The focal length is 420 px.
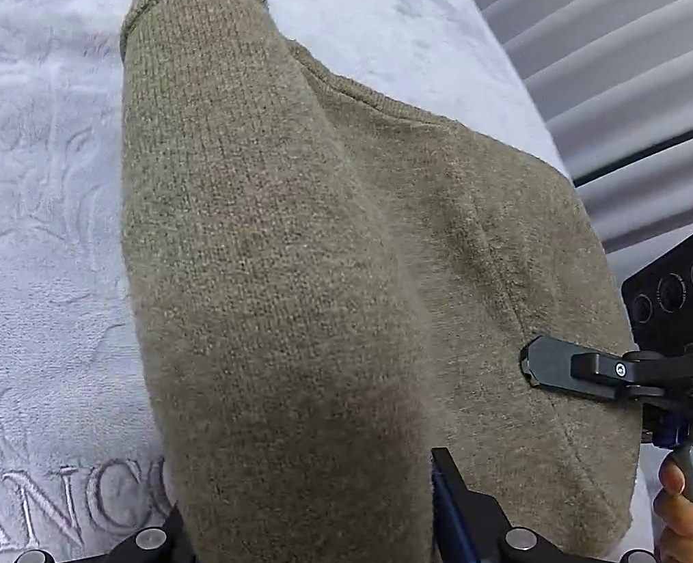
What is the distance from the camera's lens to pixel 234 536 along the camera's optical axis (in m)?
0.058

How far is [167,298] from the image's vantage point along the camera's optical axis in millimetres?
67

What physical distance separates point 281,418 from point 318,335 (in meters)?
0.015

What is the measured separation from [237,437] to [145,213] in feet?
0.145

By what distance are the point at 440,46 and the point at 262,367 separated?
354mm

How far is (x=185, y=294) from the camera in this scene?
0.219ft

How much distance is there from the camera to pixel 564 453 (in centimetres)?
15.4

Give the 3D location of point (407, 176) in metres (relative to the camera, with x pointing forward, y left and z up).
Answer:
(0.178, -0.027, 0.046)

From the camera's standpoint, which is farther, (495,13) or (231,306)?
(495,13)

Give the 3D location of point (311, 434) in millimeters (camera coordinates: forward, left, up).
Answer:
(65, 6, -25)

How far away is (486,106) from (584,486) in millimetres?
304

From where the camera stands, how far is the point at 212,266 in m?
0.069

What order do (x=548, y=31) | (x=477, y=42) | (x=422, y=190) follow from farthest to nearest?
(x=548, y=31)
(x=477, y=42)
(x=422, y=190)

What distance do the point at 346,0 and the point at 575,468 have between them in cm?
31.4

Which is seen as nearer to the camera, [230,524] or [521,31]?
[230,524]

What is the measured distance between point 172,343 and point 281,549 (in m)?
0.040

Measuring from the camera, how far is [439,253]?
0.565 feet

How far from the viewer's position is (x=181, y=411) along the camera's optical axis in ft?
0.206

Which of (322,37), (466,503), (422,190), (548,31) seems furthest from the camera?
(548,31)

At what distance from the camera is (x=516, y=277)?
0.606 ft

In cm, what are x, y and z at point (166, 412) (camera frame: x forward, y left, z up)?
(6.4, 3.1, -2.1)

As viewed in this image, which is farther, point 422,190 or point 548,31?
point 548,31

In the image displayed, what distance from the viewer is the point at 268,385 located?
0.214ft
